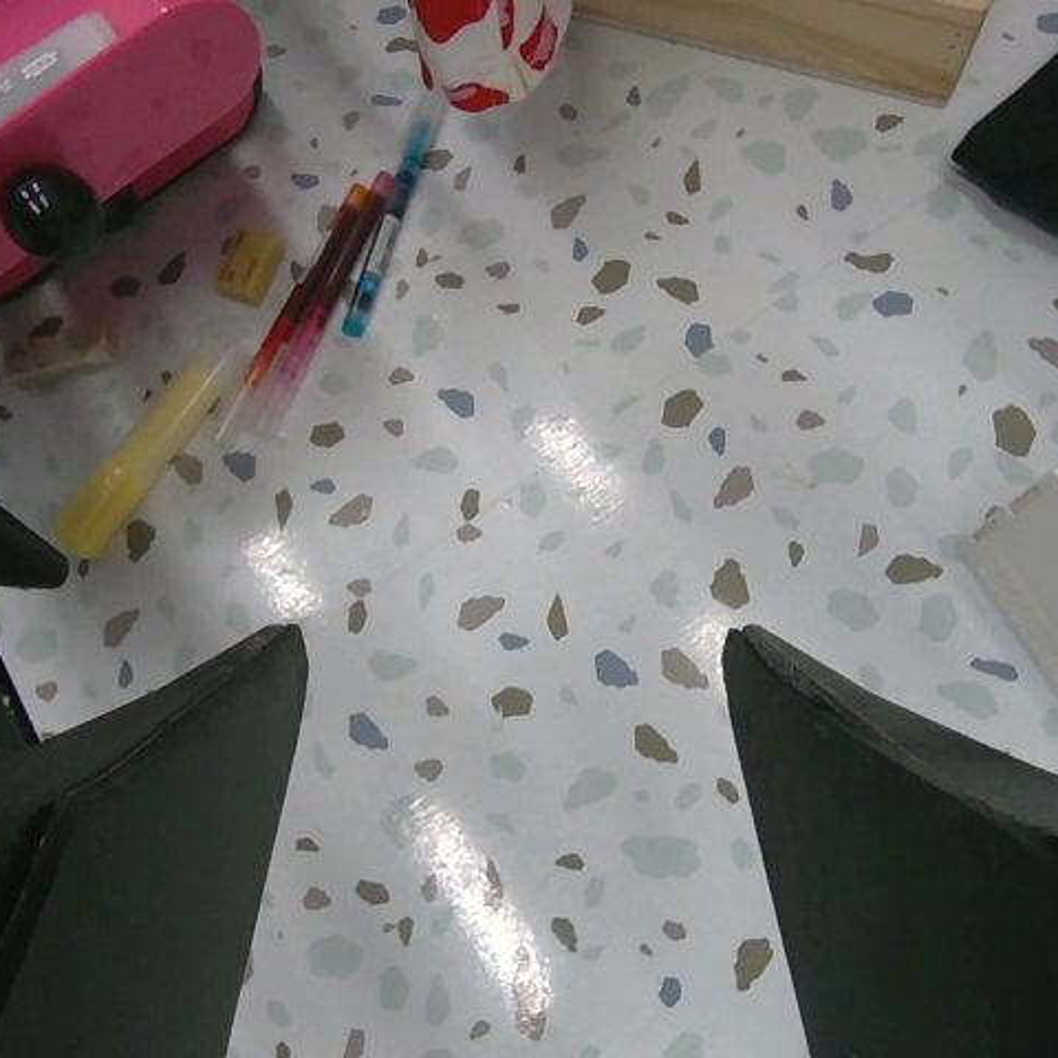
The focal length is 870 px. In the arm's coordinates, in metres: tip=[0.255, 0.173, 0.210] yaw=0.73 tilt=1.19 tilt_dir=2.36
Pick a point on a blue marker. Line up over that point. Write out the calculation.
Blue marker: pixel (424, 126)
Where the gripper would land: (596, 742)
Error right in the image ≈ -0.075 m
Error up in the image ≈ 0.294 m
Image right, in the arm's axes = (cos(yaw), sin(yaw)) = (cos(0.73), sin(0.73)) = (0.745, 0.667)
Image up, in the arm's axes = (-sin(yaw), cos(yaw)) = (-0.667, 0.745)
Move = error right * image right + error up * image up = -0.075 * (0.745, 0.667) + 0.294 * (-0.667, 0.745) = (-0.252, 0.169) m
Goal = tip + move = (0.255, 0.173) + (-0.252, 0.169) = (0.003, 0.342) m
Distance to move = sqrt((-0.252)^2 + 0.169^2) = 0.303 m
Lined up before the move (within 0.02 m)? 0.303 >= 0.02, so no
